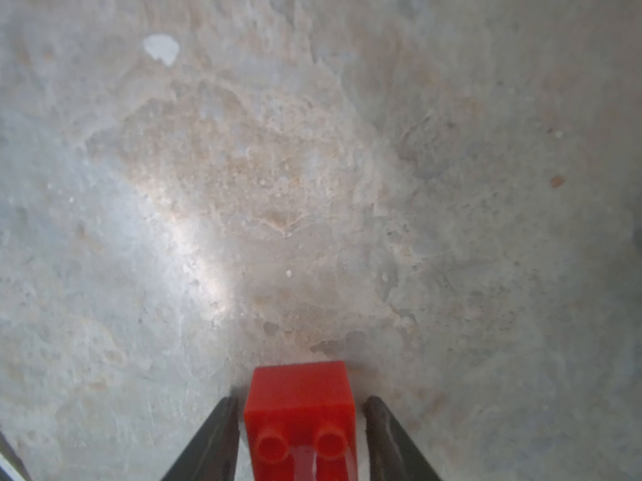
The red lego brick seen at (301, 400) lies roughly 2.2 centimeters from the fingertips.
